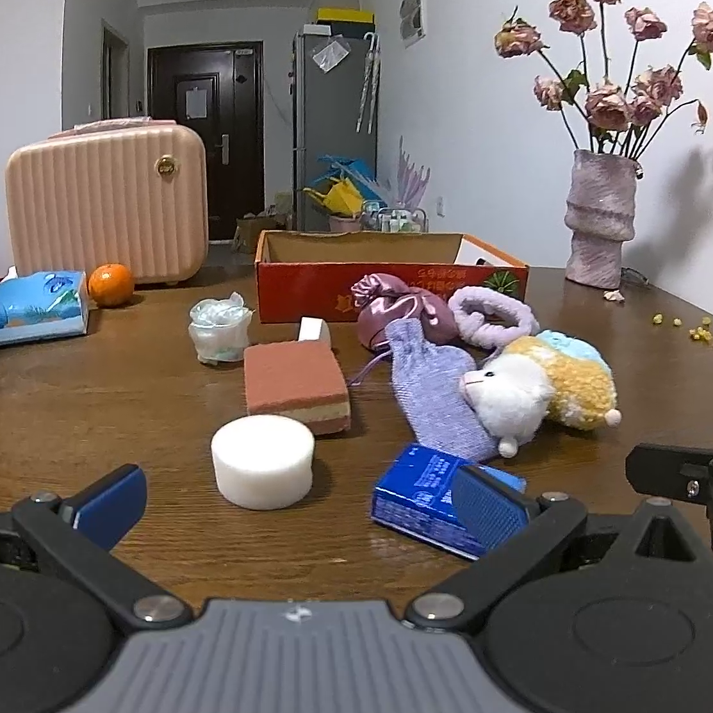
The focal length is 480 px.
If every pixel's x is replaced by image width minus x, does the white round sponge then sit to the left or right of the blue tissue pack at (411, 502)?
right

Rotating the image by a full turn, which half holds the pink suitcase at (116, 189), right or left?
left

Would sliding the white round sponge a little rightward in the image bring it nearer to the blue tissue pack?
yes

